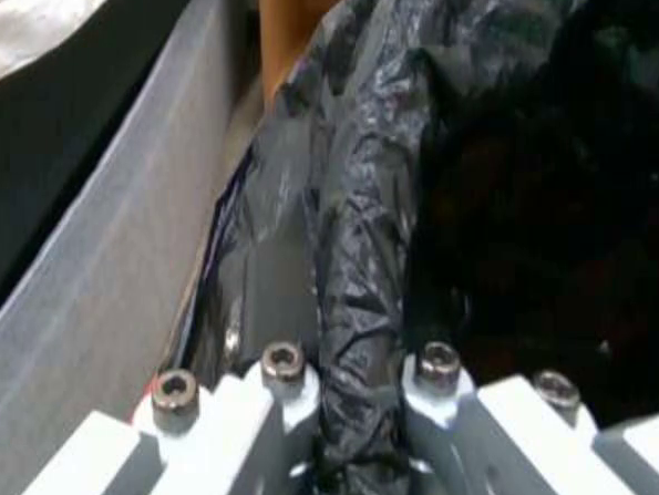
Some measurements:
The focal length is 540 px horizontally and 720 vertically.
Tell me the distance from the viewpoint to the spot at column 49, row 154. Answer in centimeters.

Approximately 44.5 centimeters.

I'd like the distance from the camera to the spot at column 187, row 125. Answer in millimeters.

Close to 662 millimeters.

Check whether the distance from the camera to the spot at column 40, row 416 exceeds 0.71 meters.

no

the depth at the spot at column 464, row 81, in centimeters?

About 13.4 centimeters from the camera.

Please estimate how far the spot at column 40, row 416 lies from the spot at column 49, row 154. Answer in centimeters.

My estimate is 16.7 centimeters.

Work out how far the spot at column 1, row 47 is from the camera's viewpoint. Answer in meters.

0.298 meters.

